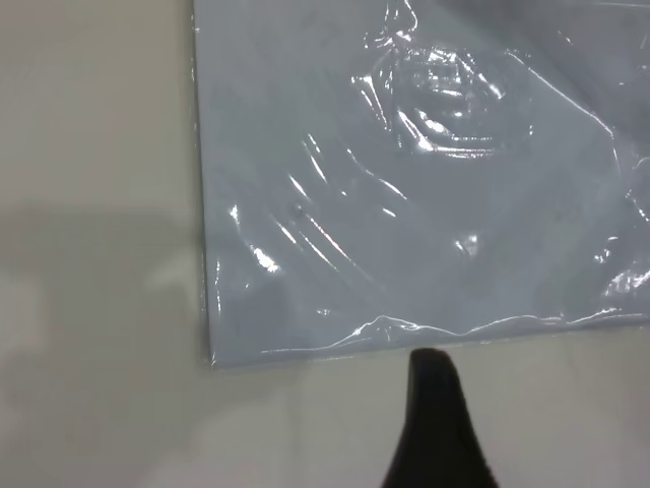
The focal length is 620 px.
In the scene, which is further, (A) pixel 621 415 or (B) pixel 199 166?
(A) pixel 621 415

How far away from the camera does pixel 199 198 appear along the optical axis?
33.8cm

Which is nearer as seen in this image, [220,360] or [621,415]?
[220,360]

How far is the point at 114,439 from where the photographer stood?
0.320 meters

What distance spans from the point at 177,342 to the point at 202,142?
0.108m

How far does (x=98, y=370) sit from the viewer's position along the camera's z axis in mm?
319

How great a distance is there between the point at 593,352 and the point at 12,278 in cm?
35.3

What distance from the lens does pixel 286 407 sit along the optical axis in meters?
0.350

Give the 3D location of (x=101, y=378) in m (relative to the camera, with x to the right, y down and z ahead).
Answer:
(-0.118, 0.065, 0.319)

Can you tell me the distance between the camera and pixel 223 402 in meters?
0.339

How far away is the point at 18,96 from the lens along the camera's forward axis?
310 mm

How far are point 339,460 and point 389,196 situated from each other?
15.5cm

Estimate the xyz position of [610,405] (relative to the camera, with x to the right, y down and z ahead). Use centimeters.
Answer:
(18.8, 10.4, 42.3)

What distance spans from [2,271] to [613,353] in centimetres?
37.5

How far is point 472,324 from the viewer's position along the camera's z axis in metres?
0.381

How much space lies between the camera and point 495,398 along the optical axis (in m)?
0.393

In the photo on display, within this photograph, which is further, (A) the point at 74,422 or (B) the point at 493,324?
(B) the point at 493,324

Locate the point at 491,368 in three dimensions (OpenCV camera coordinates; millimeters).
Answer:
(100, 74, 392)

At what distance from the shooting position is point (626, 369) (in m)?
0.428

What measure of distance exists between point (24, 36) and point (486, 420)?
33.6 cm
